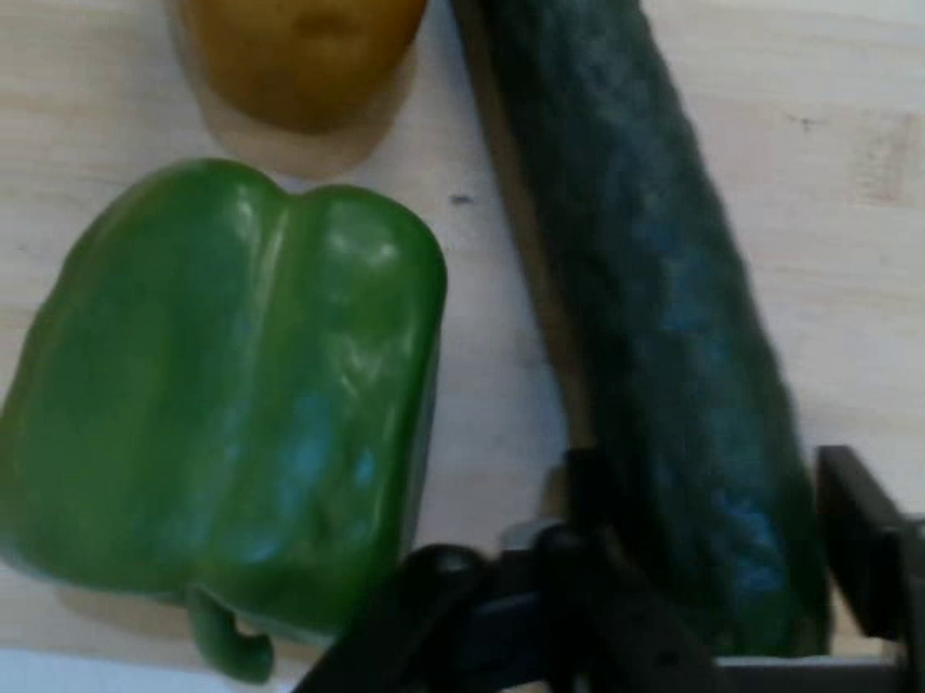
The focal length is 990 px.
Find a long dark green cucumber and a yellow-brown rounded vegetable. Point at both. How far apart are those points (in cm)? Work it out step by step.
Long dark green cucumber: at (688, 402), depth ≈ 16.7 cm
Yellow-brown rounded vegetable: at (302, 23), depth ≈ 19.0 cm
Gap in the image plane ≈ 9.9 cm
Depth gap = 19.0 - 16.7 = 2.3 cm
Straight-line distance = sqrt(gap in the image plane^2 + depth gap^2) = sqrt(9.9^2 + 2.3^2) = 10.2 cm
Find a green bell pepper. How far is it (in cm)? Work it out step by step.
Position in the image: (218, 415)
Opposite edges: (164, 599), (298, 198)
Span in pixels = sqrt((298 - 164)^2 + (599 - 198)^2) = 423 px
Real span ≈ 6.8 cm
Depth = focal length * real span / span in pixels = 990 * 6.8 / 423 = 15.9 cm
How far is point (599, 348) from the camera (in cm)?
17.6
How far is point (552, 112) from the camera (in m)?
0.19
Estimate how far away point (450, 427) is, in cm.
22.2
